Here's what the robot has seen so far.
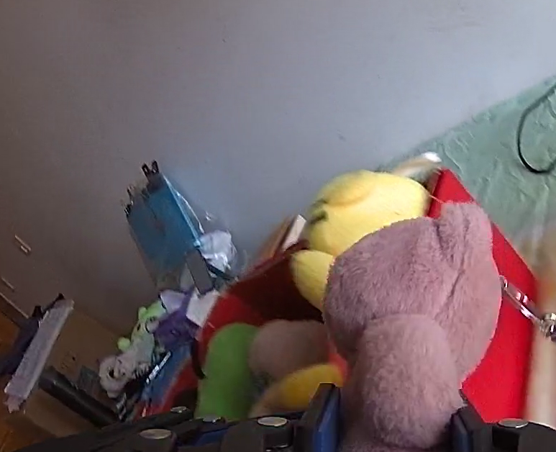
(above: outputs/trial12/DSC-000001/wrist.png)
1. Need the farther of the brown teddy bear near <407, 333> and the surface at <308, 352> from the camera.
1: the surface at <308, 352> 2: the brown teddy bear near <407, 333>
1: the surface at <308, 352>
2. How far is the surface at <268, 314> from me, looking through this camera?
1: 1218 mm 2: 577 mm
2: 577 mm
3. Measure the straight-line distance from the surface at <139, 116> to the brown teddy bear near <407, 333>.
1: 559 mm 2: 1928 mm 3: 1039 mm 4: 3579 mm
3: 1039 mm
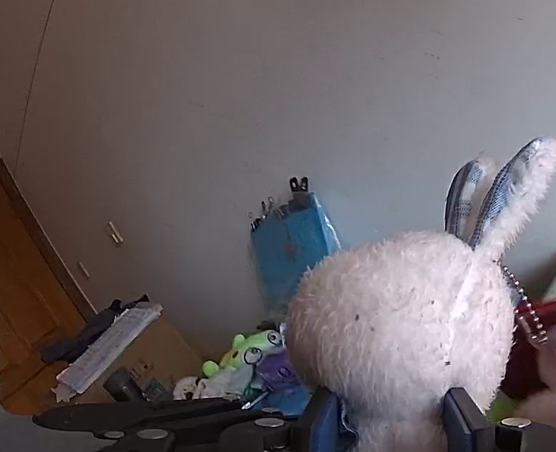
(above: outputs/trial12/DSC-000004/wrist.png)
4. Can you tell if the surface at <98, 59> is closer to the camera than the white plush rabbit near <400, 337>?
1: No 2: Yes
1: No
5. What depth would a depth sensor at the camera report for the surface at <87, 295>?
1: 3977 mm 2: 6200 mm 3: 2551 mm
3: 2551 mm
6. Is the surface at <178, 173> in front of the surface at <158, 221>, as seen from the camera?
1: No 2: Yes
2: Yes
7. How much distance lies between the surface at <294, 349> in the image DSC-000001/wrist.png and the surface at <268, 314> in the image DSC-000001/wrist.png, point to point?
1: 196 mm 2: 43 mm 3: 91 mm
1: 196 mm
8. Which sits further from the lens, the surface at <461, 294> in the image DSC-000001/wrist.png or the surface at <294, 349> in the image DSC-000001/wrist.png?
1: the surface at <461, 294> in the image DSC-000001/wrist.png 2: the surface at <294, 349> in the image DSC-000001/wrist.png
2: the surface at <294, 349> in the image DSC-000001/wrist.png
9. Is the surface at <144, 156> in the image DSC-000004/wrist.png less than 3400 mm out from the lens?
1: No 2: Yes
2: Yes
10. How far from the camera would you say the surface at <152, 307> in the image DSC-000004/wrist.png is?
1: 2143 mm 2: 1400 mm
2: 1400 mm
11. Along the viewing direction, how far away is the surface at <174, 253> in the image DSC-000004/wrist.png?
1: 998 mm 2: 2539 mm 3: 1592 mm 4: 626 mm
3: 1592 mm
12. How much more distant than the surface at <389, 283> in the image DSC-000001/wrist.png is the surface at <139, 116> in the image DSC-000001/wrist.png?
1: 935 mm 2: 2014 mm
1: 935 mm
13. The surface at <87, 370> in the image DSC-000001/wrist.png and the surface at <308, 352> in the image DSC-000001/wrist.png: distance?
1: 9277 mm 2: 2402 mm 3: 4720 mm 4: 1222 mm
4: 1222 mm
